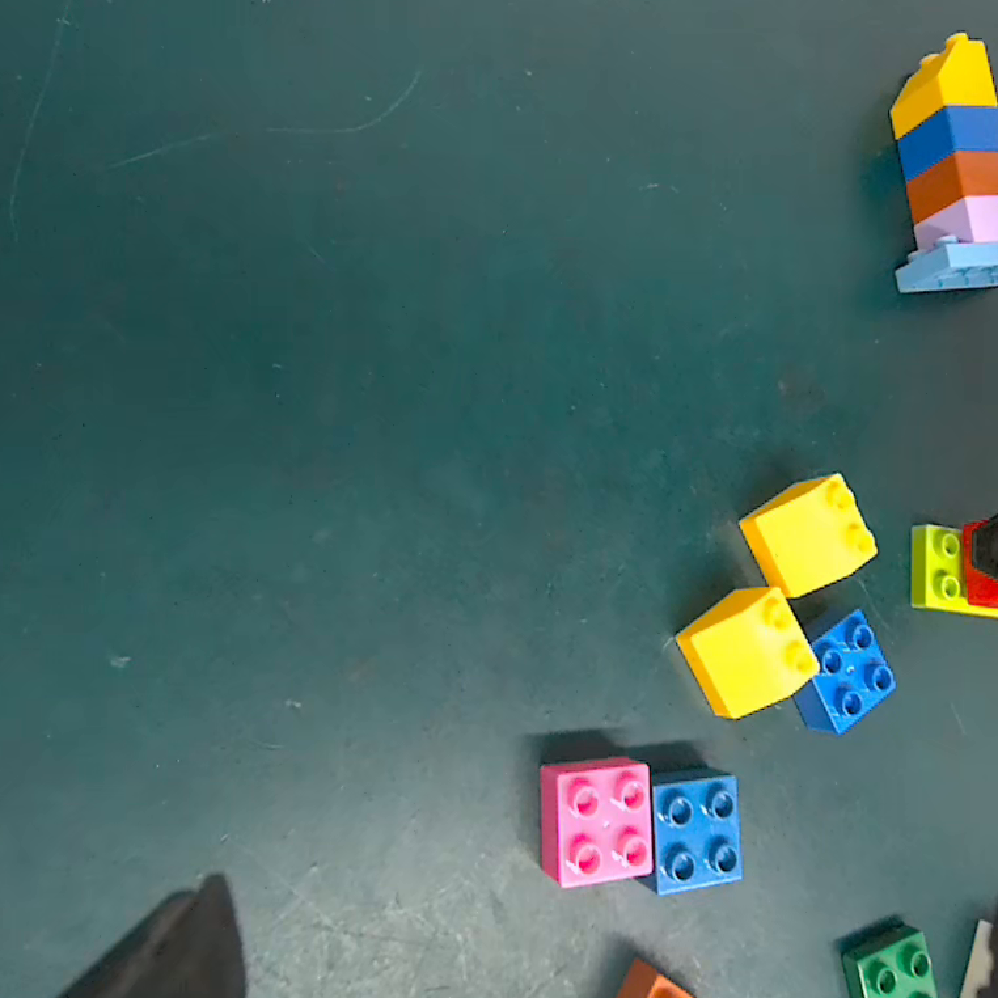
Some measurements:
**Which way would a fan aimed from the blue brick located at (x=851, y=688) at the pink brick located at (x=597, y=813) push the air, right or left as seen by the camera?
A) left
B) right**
A) left

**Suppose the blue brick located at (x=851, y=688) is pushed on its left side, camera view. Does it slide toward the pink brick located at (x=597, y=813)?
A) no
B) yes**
A) no

